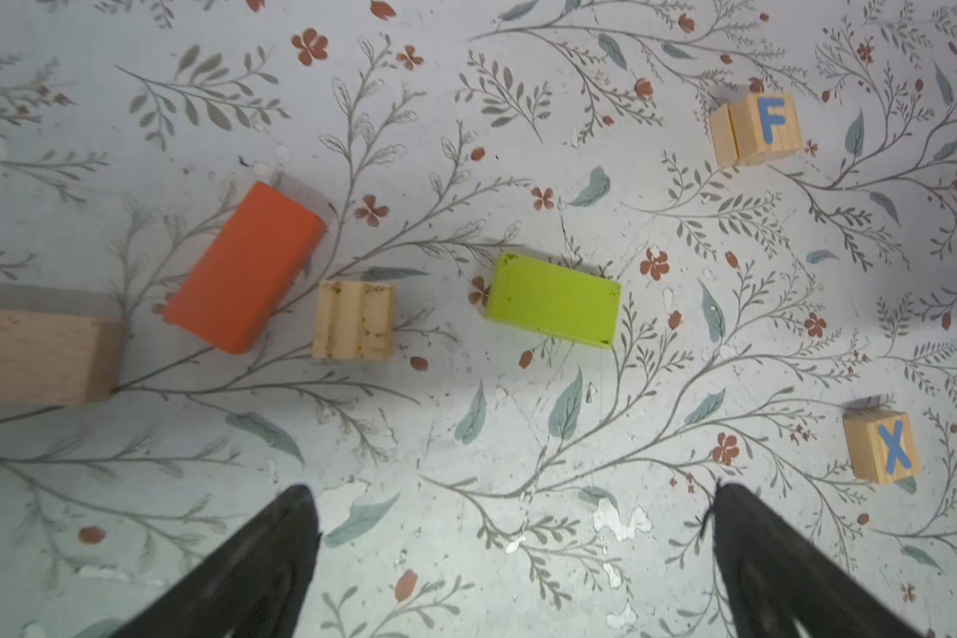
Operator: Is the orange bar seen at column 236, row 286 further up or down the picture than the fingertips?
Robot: Up.
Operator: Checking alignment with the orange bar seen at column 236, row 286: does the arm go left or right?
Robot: Left.
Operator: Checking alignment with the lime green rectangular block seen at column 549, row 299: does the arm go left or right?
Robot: Right.
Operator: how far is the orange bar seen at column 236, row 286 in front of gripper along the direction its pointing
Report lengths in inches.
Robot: 3.4 in.
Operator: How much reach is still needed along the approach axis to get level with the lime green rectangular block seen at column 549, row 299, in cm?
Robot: 10.6 cm.
